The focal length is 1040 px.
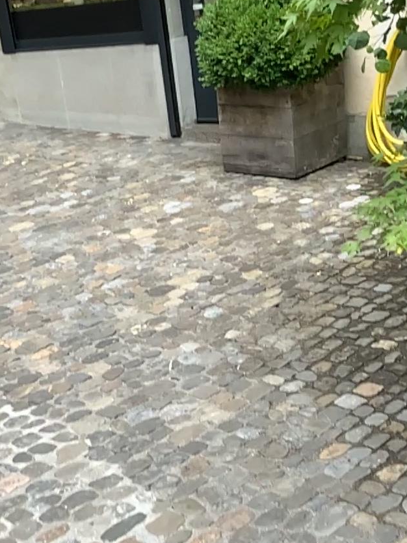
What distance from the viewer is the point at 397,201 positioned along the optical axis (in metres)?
2.16

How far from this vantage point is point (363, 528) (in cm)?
278

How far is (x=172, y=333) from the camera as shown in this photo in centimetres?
427

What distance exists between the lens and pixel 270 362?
3.89m

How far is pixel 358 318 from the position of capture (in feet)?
13.8

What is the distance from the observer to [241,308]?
14.6 ft

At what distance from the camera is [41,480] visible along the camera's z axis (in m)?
3.20
